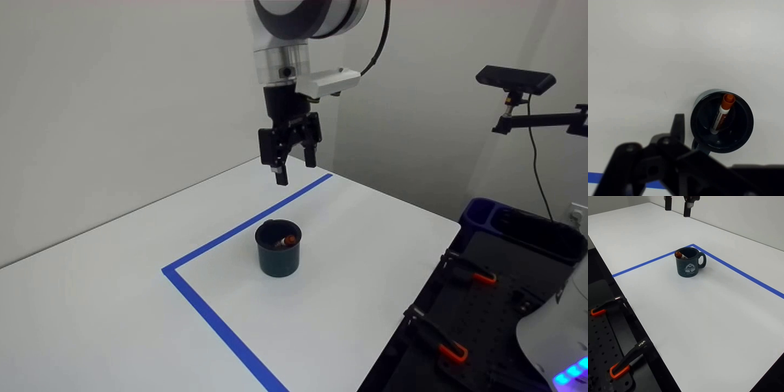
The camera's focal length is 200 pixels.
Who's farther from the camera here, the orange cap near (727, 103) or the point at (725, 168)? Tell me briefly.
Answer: Probably the orange cap near (727, 103).
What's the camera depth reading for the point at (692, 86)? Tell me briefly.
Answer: 40.5 cm or so.
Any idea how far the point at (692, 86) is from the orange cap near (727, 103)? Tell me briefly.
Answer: Around 12.4 cm.
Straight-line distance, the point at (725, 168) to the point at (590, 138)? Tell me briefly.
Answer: Approximately 40.4 cm.
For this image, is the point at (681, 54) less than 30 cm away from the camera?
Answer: no
